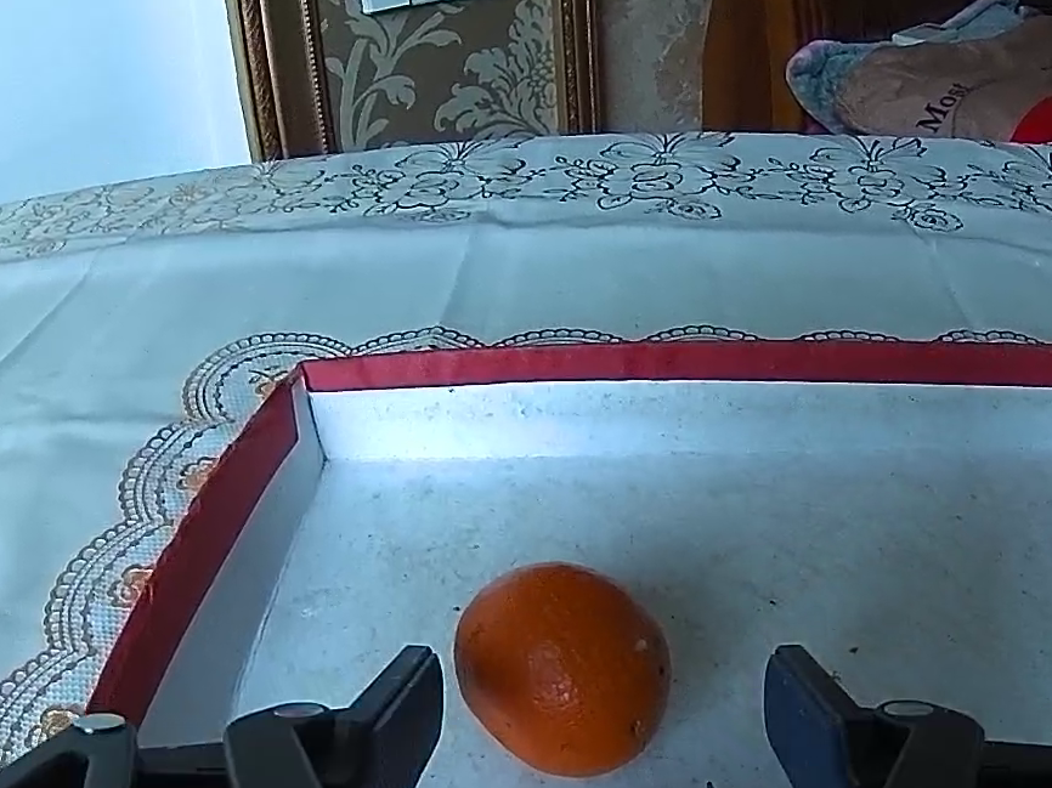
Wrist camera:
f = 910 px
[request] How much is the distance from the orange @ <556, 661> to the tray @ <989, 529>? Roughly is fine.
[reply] 14 centimetres
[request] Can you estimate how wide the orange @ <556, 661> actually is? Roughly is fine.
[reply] 4 centimetres
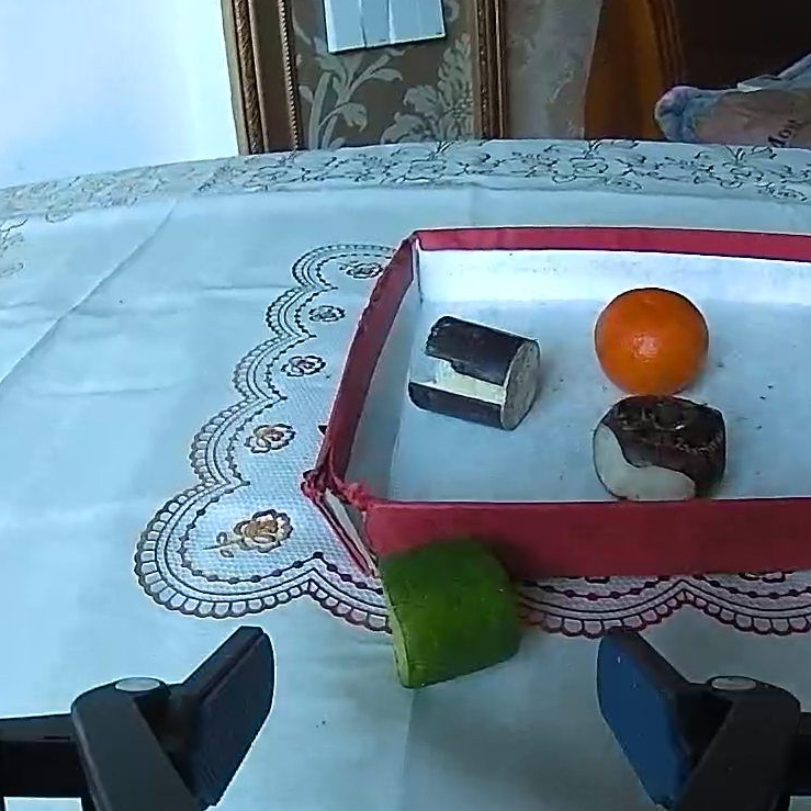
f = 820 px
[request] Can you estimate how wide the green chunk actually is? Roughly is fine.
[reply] 3 centimetres
